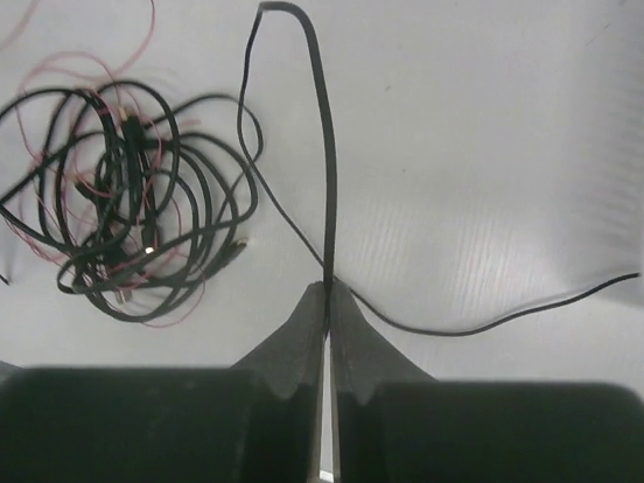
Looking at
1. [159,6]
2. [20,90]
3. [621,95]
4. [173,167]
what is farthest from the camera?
[20,90]

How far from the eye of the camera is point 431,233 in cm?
36.3

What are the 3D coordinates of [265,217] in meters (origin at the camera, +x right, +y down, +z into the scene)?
(-0.049, -0.021, 0.395)

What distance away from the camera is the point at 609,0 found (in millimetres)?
337

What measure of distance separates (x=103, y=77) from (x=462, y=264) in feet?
1.218

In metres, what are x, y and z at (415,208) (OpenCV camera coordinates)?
(0.076, -0.027, 0.366)

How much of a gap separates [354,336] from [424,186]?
28.5 centimetres

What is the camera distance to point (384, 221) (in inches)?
14.63

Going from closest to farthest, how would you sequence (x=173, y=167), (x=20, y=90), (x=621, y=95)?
(x=621, y=95) → (x=173, y=167) → (x=20, y=90)

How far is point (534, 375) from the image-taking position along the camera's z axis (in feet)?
1.127

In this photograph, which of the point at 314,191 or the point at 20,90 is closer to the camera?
the point at 314,191

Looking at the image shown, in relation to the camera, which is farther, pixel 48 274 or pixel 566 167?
pixel 48 274

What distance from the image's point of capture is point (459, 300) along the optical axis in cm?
35.7

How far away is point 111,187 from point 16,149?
130mm

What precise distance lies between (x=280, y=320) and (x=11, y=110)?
1.125 ft

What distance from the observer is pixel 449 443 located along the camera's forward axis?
0.031m

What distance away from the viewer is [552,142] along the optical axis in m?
0.344

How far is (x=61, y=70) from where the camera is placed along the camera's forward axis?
0.445 metres

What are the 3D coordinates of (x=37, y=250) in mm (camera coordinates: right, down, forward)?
(-280, 9, 449)

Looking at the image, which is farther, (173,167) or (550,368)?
(173,167)

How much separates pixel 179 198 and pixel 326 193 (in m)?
0.137

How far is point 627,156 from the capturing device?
1.086 ft

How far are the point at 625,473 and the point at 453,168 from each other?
349 millimetres
